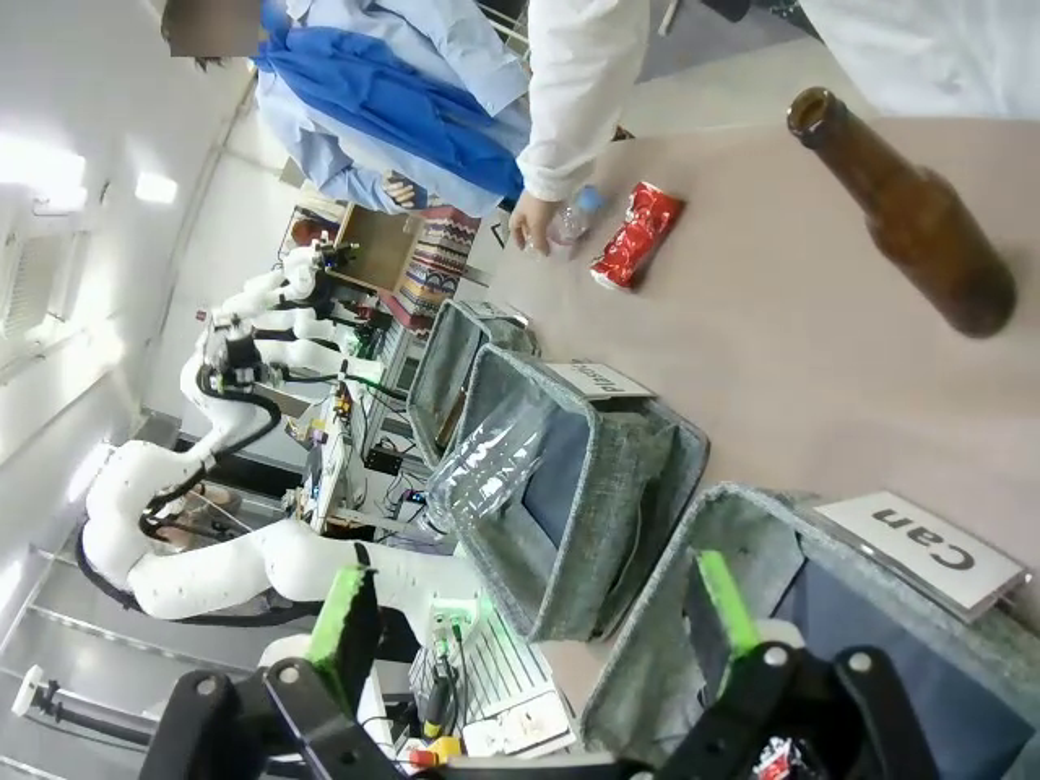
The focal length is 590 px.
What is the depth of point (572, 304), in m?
0.76
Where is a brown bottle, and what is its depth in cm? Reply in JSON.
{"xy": [922, 228], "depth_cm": 21.4}
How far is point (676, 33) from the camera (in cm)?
234.3
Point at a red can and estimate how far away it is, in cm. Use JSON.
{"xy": [652, 215], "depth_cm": 59.5}
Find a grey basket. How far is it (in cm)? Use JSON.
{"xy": [619, 494], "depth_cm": 44.5}
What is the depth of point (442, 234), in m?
2.15
